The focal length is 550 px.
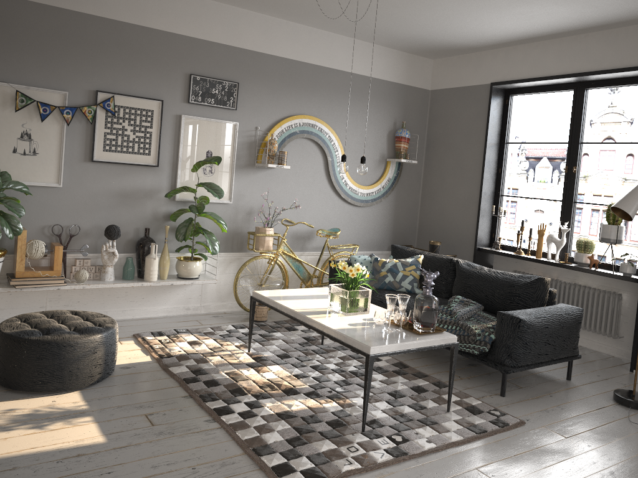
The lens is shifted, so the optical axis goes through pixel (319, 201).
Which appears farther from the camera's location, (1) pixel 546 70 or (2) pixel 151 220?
(1) pixel 546 70

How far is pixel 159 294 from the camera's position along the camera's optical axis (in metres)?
5.16

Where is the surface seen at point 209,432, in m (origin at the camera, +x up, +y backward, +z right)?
(-1.26, -2.99, -0.60)

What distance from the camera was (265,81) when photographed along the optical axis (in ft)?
18.3

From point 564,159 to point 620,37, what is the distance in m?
36.7

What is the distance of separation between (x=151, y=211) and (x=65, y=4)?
187 cm

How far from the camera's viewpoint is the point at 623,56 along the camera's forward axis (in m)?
4.93

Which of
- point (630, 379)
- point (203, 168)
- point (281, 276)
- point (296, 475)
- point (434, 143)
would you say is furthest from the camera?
point (434, 143)

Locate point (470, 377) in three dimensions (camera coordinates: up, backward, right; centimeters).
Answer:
(-135, -423, 116)

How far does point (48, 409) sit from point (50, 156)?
2.20m

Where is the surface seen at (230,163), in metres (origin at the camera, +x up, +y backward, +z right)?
(0.37, -5.42, -0.87)

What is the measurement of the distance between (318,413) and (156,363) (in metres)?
1.34

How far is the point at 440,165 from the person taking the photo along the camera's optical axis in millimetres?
6685

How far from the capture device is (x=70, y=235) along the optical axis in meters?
4.64

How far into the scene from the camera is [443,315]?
4.40m

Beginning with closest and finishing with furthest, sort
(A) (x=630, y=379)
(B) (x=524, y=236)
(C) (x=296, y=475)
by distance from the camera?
(C) (x=296, y=475) < (A) (x=630, y=379) < (B) (x=524, y=236)

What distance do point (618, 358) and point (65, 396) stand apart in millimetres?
4624

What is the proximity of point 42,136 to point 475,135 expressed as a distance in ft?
14.5

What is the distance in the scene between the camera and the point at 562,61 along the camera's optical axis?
5.41 metres

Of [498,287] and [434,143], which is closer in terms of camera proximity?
[498,287]

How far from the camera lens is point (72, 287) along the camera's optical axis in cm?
444

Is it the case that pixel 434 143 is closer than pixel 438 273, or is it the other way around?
pixel 438 273

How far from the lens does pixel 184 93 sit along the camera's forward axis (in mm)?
5125
